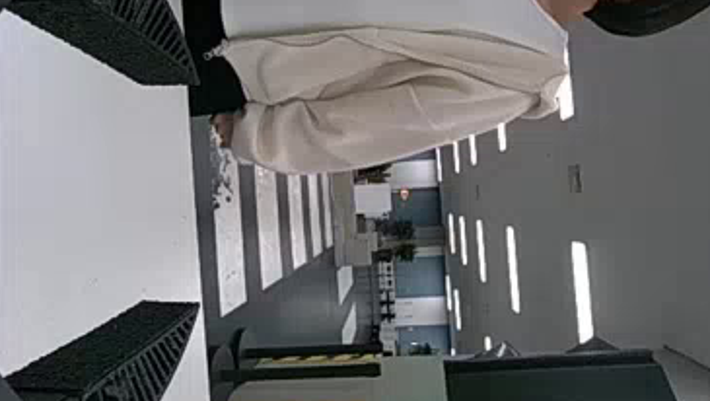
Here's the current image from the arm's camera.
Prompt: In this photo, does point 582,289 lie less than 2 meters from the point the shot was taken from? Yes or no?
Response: No

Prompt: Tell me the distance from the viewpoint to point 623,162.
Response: 3.05 meters

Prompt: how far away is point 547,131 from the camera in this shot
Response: 4.51 meters

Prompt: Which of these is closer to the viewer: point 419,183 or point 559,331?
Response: Point 559,331

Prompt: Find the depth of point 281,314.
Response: 3.54 meters

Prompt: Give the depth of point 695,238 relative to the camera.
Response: 2.39 meters

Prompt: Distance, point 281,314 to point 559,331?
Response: 3.05 meters

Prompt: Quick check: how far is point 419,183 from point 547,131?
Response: 4.82 meters

